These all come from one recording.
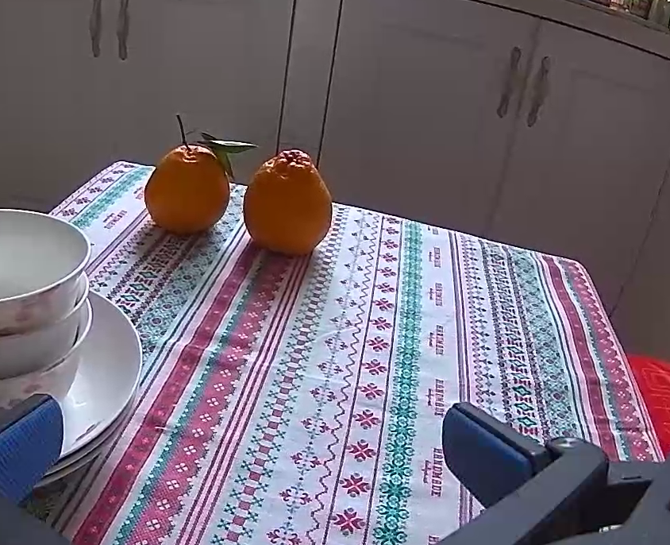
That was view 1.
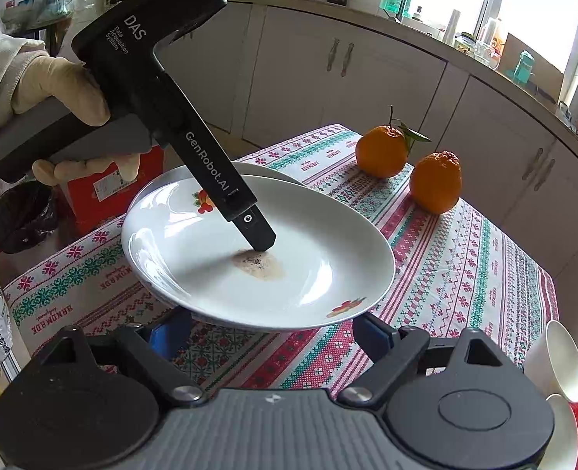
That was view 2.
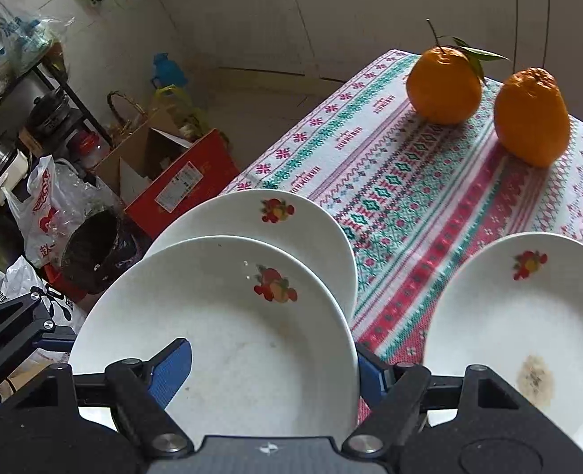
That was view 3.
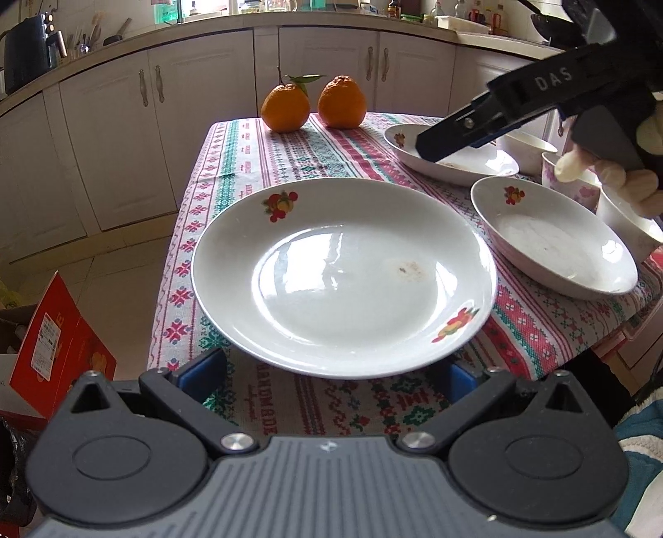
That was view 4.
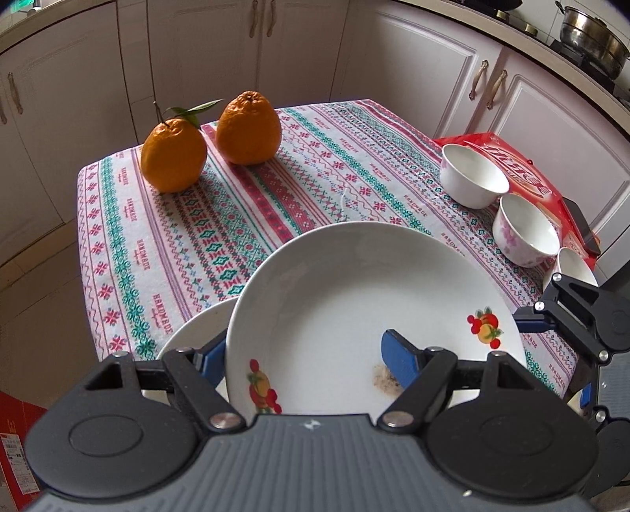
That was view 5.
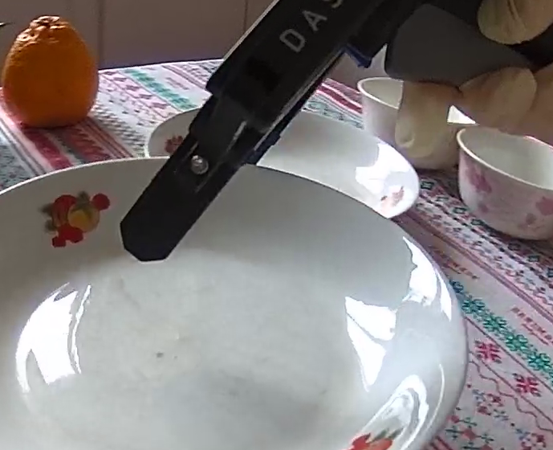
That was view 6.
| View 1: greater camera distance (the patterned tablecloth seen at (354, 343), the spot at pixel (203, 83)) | The spot at pixel (203, 83). |
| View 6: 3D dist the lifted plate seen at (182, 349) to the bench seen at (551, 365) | 224 millimetres. |
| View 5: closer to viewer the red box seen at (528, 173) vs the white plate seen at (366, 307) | The white plate. |
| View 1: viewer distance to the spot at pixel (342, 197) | 1238 millimetres. |
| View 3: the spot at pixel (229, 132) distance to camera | 1389 millimetres. |
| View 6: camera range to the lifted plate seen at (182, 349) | 178 millimetres. |
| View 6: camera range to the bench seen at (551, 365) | 302 millimetres. |
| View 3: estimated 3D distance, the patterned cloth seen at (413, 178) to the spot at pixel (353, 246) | 88 millimetres. |
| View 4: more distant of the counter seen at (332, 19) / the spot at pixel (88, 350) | The counter seen at (332, 19). |
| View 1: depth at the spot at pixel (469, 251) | 621 millimetres. |
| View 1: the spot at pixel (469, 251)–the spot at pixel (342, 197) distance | 644 millimetres. |
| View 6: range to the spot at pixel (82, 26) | 1127 millimetres. |
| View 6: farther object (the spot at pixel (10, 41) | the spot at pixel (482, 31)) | The spot at pixel (10, 41). |
